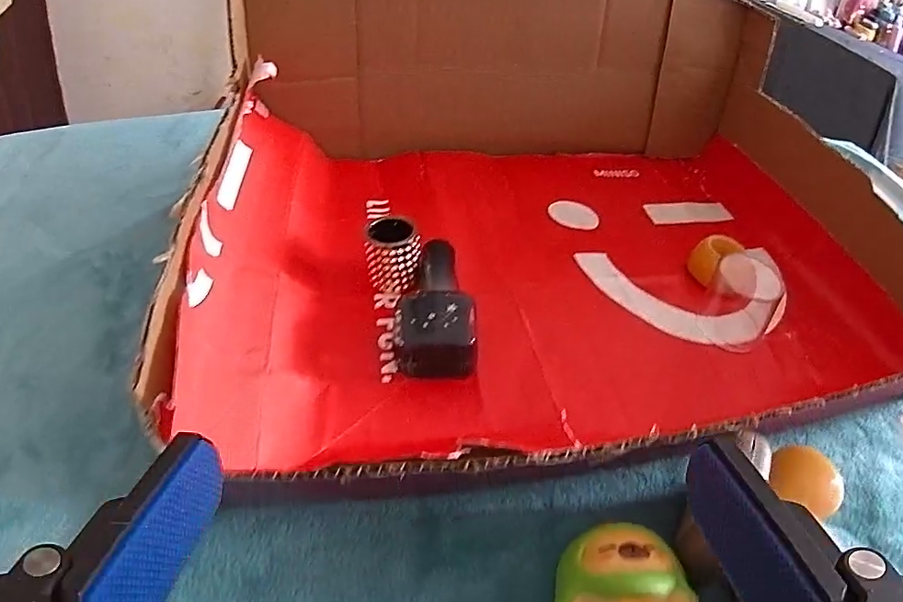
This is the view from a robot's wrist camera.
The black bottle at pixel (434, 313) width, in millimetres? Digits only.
32
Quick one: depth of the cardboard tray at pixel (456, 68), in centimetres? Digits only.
35.3
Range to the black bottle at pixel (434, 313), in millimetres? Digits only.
236
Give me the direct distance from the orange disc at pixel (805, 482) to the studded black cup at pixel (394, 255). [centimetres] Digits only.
20.5
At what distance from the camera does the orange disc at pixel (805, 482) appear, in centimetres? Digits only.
18.2
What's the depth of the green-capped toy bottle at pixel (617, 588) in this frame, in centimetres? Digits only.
14.0
